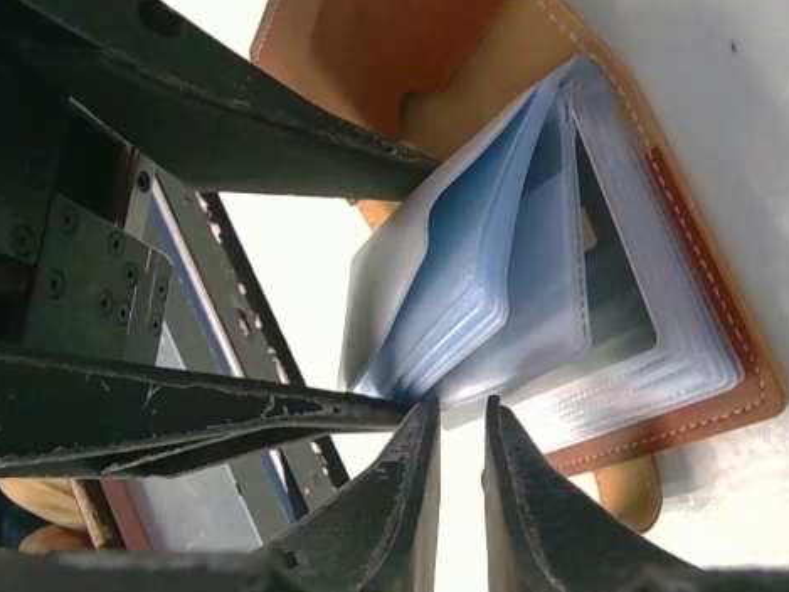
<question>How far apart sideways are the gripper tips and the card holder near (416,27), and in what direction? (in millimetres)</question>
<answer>Left by 11 mm</answer>
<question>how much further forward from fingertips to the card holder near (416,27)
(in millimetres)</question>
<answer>86 mm</answer>
